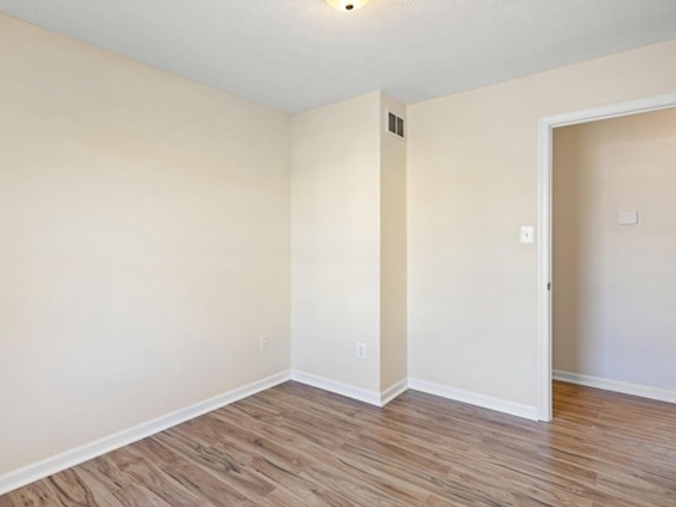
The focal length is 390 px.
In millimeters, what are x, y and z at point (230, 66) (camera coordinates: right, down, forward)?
(-713, -1214, 2540)

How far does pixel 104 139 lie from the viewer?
2.21 metres

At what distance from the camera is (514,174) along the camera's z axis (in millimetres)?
2940

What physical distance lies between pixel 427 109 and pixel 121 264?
2.58m

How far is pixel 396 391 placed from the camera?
3.23 metres

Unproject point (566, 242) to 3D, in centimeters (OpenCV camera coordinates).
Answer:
(197, -9, 367)

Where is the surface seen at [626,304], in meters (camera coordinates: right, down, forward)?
(2.29, 0.42, 3.40)

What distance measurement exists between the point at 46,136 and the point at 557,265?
13.0ft

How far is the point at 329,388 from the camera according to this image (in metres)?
3.31

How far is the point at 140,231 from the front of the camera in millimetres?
2389

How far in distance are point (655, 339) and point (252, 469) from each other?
3.18 meters

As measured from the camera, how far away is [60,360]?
6.59 ft

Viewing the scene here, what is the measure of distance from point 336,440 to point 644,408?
7.59 ft

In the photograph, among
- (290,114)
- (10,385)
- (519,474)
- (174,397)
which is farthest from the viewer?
(290,114)

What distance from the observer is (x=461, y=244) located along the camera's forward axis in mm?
3156

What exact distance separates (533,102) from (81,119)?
2.89m

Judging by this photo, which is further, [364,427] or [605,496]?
[364,427]

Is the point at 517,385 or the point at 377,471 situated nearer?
the point at 377,471

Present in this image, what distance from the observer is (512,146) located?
9.66ft

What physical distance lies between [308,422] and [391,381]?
0.79 metres

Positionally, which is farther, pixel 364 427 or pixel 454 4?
pixel 364 427

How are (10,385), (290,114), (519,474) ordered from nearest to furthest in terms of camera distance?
(10,385), (519,474), (290,114)

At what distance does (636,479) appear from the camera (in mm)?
2149
